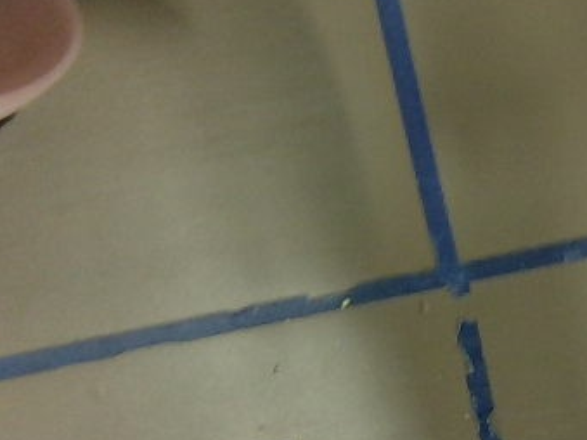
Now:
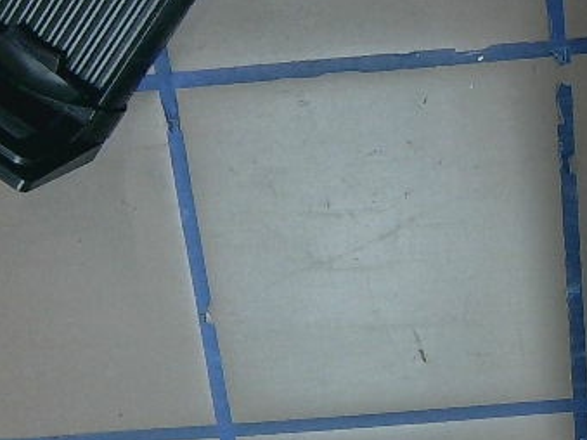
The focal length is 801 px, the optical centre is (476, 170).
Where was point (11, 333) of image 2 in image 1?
out of view
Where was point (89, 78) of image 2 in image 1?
out of view
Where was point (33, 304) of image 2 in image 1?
out of view
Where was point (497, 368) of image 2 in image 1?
out of view
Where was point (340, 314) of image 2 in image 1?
out of view
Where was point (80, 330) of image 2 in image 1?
out of view
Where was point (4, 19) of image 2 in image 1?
out of view
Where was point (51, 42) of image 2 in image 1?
out of view
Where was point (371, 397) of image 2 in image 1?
out of view
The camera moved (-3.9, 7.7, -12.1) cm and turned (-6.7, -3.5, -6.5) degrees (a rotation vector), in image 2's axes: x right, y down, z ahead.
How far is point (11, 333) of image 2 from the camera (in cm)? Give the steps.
Match in image 1: out of view, so can't triangulate
Estimated depth: about 52.9 cm
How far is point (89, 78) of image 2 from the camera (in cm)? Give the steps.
Match in image 1: out of view, so can't triangulate
Estimated depth: about 45.4 cm
